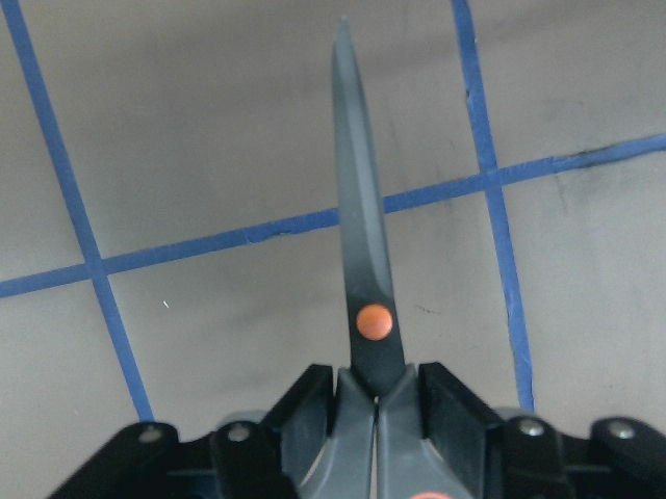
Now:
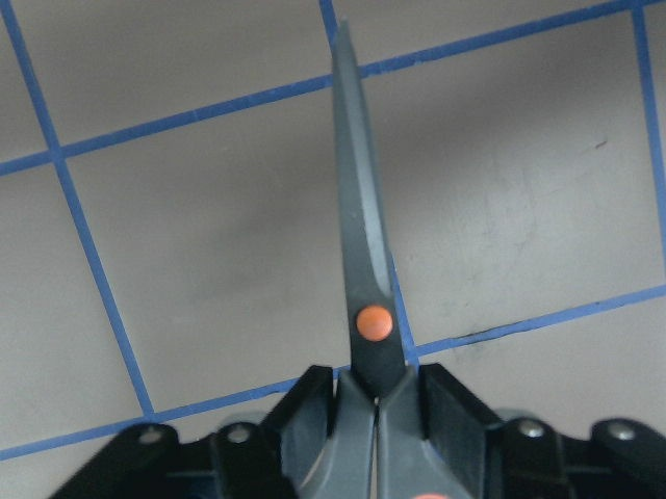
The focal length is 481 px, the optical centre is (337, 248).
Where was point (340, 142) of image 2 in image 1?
moved
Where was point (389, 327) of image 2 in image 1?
moved
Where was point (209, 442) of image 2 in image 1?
on the gripper
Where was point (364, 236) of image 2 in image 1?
moved
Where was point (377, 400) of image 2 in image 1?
moved
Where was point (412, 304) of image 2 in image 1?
[498, 80]
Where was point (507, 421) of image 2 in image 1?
on the gripper
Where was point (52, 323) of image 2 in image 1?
out of view
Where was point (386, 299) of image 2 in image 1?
moved
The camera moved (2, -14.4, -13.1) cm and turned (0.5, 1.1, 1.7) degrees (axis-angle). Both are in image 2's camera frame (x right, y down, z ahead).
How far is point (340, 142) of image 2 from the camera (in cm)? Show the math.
Match in image 1: it moved, so can't triangulate
Estimated depth ≈ 13.6 cm
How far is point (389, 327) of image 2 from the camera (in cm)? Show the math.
Match in image 1: it moved, so can't triangulate
Estimated depth ≈ 13.3 cm
